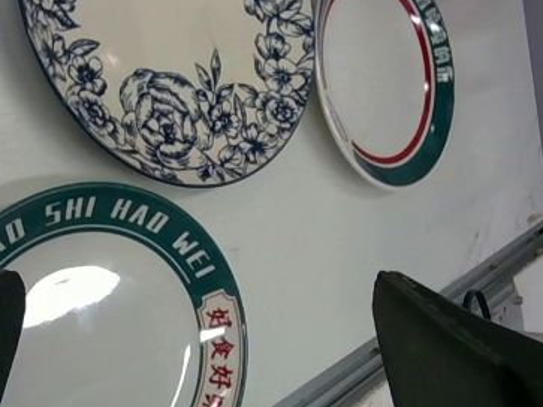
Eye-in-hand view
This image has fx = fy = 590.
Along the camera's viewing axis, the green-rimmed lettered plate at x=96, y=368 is thirty centimetres out.
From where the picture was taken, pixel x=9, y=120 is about twenty-eight centimetres away.
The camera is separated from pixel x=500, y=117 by sixty-seven centimetres.
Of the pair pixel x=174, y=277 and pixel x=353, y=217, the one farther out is pixel x=353, y=217.
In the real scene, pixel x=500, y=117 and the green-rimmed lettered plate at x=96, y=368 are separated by fifty-four centimetres, point to point.
